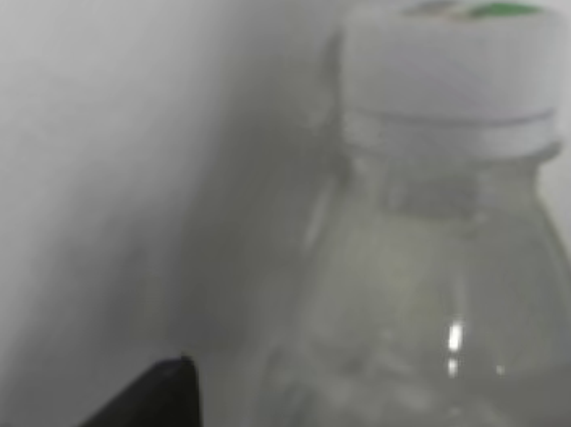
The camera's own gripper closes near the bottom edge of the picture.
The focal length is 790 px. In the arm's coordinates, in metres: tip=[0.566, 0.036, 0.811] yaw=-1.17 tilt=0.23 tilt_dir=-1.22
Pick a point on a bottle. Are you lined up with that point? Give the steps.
Bottle: at (432, 426)
Where the gripper would land: (361, 311)
Error right in the image ≈ 0.012 m
Error up in the image ≈ -0.020 m
Image right, in the arm's axes = (cos(yaw), sin(yaw)) = (cos(-1.17), sin(-1.17)) = (0.390, -0.921)
Image up, in the arm's axes = (-sin(yaw), cos(yaw)) = (0.921, 0.390)
Move = error right · image right + error up · image up = 0.012 · (0.390, -0.921) + (-0.020) · (0.921, 0.390) = (-0.014, -0.019) m
Goal = tip + move = (0.566, 0.036) + (-0.014, -0.019) = (0.552, 0.017) m
Distance to move = √((-0.014)² + (-0.019)²) = 0.024 m
Lined up (within 0.02 m)? 0.024 ≥ 0.02, so no
